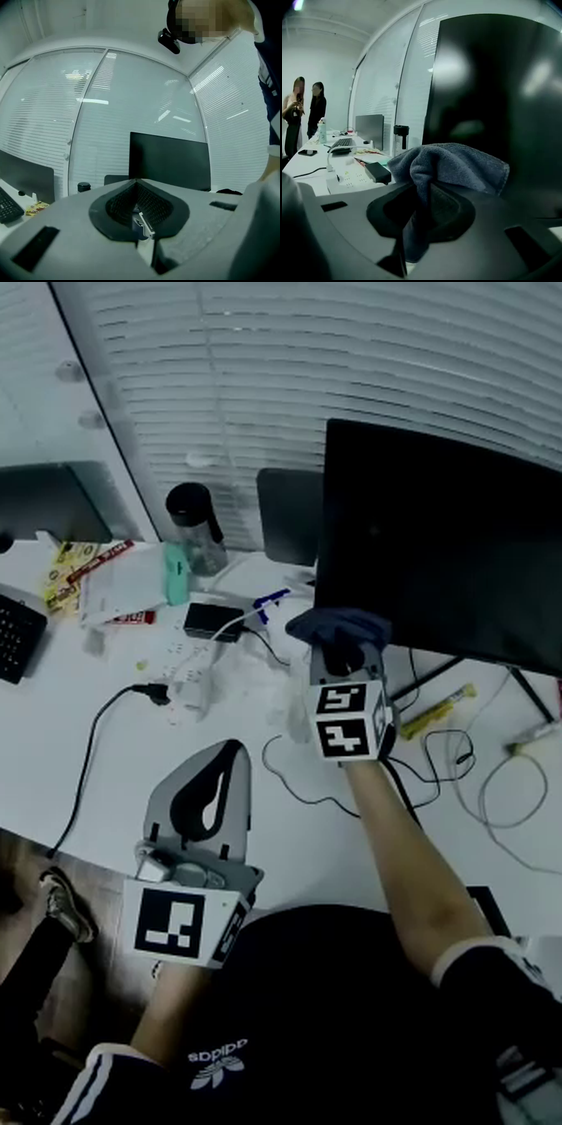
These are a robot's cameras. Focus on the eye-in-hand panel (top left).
| the monitor located at [169, 162] camera distance | 39 centimetres |
| point [157, 73] depth from viewpoint | 81 centimetres |
| point [60, 104] z distance from camera | 42 centimetres |
| sensor-to-point [63, 186] distance | 34 centimetres |
| point [174, 167] depth (from camera) | 39 centimetres |
